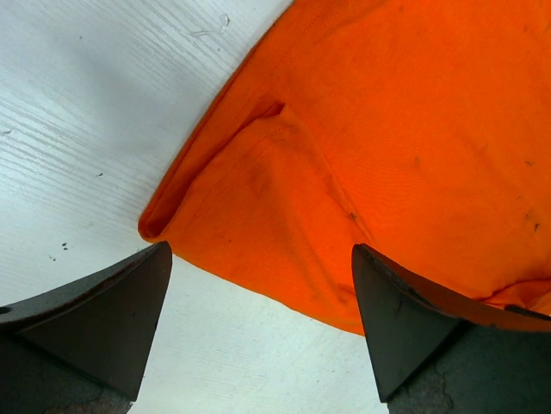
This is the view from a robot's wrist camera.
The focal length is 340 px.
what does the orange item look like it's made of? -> It looks like soft woven or knit fabric.
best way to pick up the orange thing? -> Pinch a folded edge or corner gently and lift slowly so it doesn't snag or slip.
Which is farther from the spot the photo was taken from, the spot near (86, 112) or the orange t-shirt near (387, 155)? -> Probably the orange t-shirt.
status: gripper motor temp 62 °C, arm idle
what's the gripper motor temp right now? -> 62 °C
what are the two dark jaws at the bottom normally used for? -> They're gripper fingers, used to grasp and hold objects.
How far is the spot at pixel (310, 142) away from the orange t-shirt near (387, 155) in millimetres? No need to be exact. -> Around 73 millimeters.
